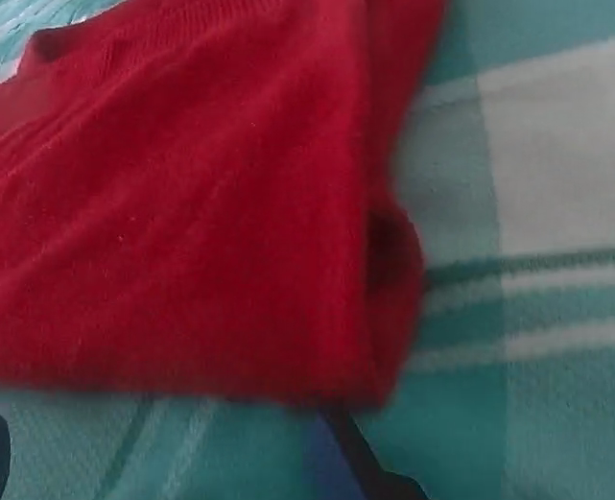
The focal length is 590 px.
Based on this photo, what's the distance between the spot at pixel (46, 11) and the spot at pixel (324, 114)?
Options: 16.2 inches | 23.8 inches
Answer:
16.2 inches
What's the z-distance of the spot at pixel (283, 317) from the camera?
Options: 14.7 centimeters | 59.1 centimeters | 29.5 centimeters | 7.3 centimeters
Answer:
14.7 centimeters
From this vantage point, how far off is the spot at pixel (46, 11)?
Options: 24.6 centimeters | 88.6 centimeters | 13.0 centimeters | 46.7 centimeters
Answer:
46.7 centimeters
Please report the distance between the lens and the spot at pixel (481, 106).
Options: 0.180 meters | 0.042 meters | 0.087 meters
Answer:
0.180 meters
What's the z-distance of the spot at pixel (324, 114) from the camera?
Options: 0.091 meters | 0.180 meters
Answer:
0.180 meters
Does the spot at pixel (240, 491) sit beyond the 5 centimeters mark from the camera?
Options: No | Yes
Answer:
Yes
